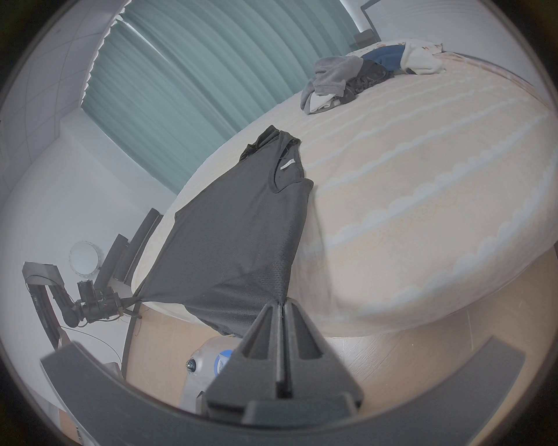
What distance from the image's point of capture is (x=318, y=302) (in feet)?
0.416

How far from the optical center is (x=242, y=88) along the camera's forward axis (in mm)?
1177

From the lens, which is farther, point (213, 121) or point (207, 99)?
point (213, 121)

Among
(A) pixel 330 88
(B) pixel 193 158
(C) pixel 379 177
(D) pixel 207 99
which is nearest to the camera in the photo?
(C) pixel 379 177

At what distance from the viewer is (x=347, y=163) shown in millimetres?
196

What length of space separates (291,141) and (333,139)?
0.310 feet

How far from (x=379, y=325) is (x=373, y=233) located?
0.089 meters

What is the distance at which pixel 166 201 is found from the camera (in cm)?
217.3

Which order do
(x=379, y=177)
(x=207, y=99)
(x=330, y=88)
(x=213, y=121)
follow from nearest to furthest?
(x=379, y=177)
(x=330, y=88)
(x=207, y=99)
(x=213, y=121)

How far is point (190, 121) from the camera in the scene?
1426mm

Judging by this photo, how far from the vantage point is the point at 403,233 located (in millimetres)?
107

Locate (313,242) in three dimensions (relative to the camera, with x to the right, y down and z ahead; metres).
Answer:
(0.037, 0.021, 0.157)

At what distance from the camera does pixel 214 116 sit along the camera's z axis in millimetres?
1401

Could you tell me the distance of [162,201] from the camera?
2.108m

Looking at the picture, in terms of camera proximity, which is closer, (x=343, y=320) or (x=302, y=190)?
(x=343, y=320)

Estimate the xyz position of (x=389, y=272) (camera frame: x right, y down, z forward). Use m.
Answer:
(0.090, 0.040, 0.102)

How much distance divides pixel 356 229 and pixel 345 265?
0.120 ft

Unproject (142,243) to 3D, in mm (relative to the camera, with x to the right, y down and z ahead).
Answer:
(-1960, 288, 1700)

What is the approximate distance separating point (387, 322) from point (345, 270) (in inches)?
2.62

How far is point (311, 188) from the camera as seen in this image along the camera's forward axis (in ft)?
0.662

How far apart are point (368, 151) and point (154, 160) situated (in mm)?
2715

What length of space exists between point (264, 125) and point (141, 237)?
2280 mm

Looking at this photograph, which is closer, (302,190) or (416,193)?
(416,193)
